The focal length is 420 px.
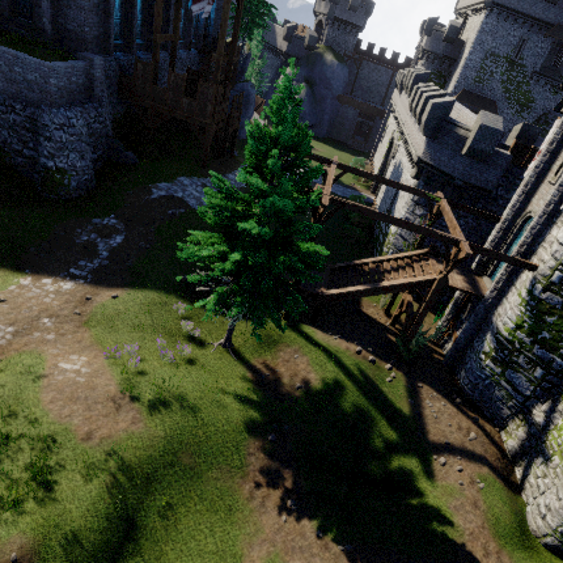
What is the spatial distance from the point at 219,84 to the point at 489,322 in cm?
2365

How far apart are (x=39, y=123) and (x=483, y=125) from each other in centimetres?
2322

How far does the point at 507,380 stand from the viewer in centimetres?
1844

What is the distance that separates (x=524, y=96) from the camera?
5221 cm

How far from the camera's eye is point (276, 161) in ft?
42.5

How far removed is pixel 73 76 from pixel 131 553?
23.4m

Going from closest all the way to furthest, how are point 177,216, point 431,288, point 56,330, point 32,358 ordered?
point 32,358
point 56,330
point 431,288
point 177,216

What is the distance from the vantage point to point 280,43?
216 feet

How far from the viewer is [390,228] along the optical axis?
30948 millimetres

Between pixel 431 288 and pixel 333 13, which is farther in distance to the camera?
pixel 333 13

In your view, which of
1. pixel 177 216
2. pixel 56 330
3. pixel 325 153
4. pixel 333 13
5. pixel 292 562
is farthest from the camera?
pixel 333 13

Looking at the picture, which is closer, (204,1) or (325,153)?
(204,1)

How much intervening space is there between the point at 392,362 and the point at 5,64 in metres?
24.0

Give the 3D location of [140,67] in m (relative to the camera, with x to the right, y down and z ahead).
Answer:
(-8.52, -12.95, 28.14)

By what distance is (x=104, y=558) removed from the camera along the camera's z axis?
35.2 ft

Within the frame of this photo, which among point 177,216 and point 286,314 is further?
point 177,216

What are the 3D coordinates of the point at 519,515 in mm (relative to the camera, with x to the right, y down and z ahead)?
(9252, 9082, 14784)

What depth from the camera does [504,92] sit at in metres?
52.4

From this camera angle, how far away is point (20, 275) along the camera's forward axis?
20305 mm

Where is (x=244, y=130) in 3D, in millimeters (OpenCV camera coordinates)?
(-4011, -16835, 50327)

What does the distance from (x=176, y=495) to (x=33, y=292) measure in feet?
38.8

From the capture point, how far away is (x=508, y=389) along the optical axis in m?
18.4

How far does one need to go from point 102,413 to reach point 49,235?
468 inches
